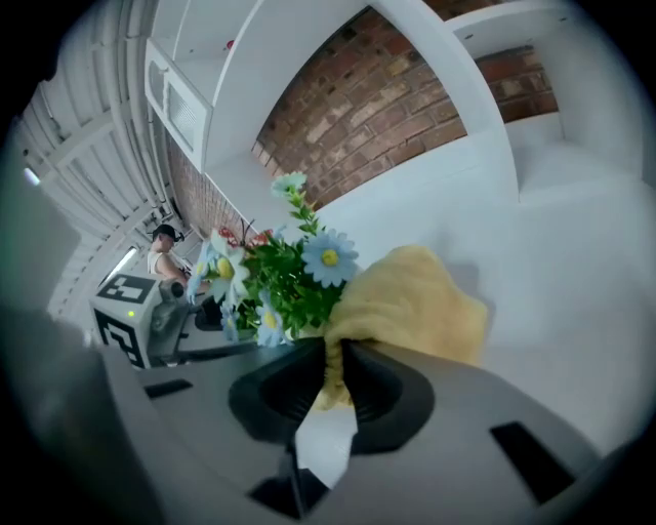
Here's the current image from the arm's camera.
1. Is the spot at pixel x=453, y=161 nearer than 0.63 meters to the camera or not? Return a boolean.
True
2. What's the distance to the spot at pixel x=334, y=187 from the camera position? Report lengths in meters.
0.643 meters
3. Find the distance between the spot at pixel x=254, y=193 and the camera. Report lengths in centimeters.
59.9 centimeters
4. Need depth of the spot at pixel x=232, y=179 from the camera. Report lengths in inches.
21.1 inches
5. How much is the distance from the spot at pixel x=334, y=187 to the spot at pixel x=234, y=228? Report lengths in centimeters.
138.4 centimeters
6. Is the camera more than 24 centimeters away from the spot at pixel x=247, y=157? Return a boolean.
True
